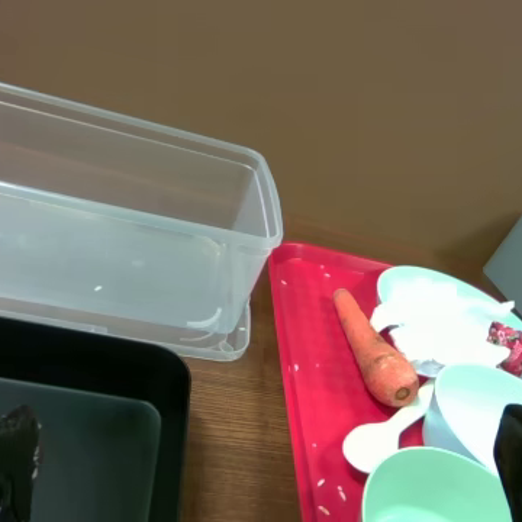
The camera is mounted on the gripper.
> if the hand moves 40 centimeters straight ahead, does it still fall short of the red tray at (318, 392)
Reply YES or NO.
NO
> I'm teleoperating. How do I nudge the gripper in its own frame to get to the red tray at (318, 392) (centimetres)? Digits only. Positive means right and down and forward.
3.6, 17.5, 20.8
